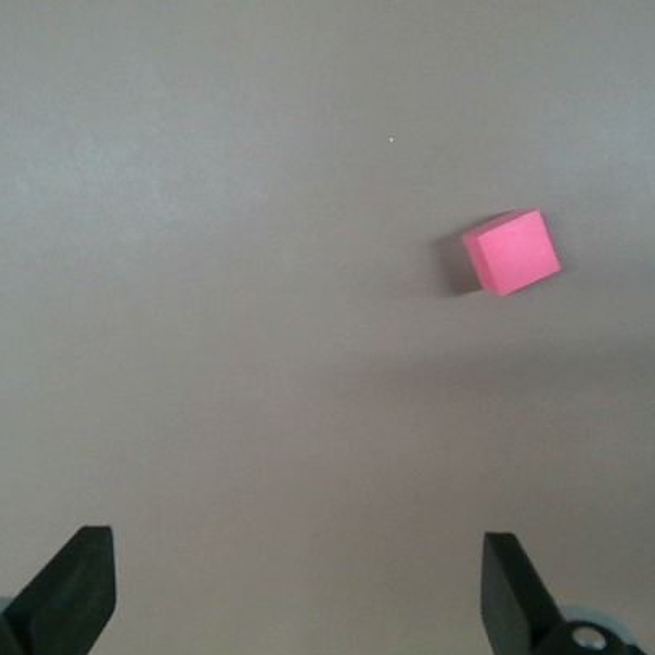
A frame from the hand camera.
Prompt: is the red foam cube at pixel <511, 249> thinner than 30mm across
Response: No

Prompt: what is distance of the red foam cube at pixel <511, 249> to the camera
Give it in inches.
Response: About 22in

